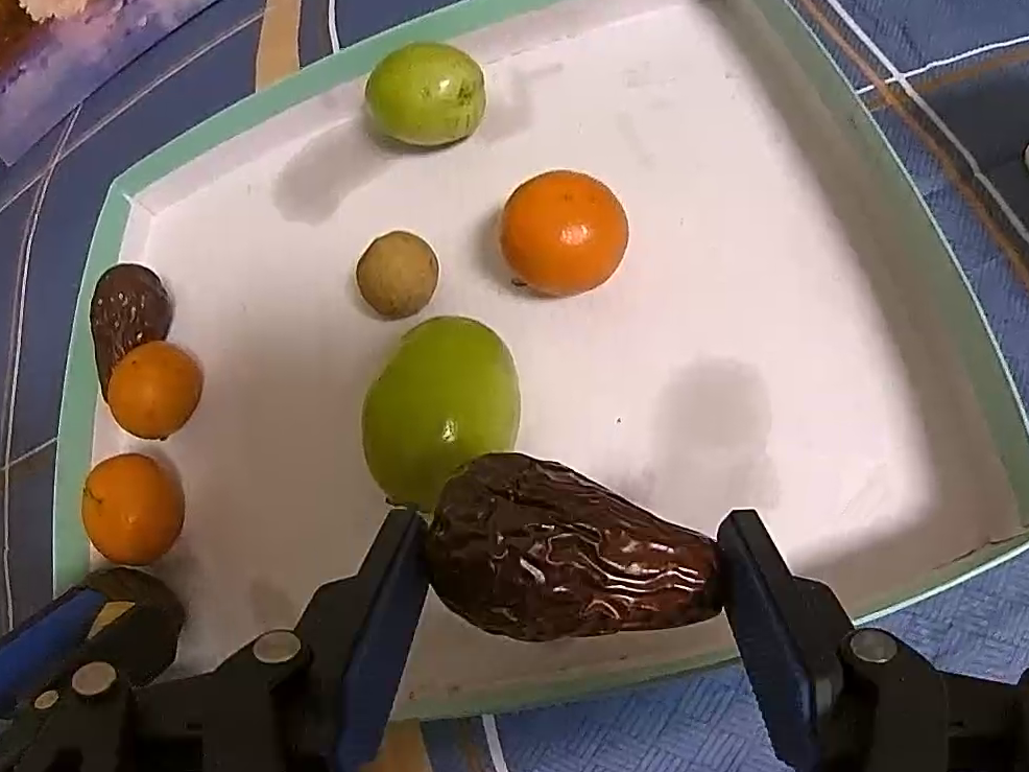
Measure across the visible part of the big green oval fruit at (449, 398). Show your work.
Real size ≈ 4.5 cm
Endpoints: (366, 462), (510, 352)
Size in pixels = √((510 − 366)² + (462 − 352)²) = 181 px
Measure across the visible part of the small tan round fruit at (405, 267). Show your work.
Real size ≈ 2.6 cm
Endpoints: (367, 305), (428, 245)
Size in pixels = √((428 − 367)² + (305 − 245)²) = 86 px
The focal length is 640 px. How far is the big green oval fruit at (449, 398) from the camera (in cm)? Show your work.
Distance = focal length × real size ÷ size in pixels = 640 × 4.5 ÷ 181 = 15.9 cm
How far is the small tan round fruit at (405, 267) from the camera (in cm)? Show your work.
Distance = focal length × real size ÷ size in pixels = 640 × 2.6 ÷ 86 = 19.3 cm
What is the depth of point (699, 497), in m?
0.16
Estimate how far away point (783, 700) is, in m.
0.07
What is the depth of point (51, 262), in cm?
27.8
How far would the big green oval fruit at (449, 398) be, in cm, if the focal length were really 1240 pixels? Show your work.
Distance = focal length × real size ÷ size in pixels = 1240 × 4.5 ÷ 181 = 30.8 cm
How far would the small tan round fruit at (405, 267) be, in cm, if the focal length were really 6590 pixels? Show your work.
Distance = focal length × real size ÷ size in pixels = 6590 × 2.6 ÷ 86 = 199.2 cm
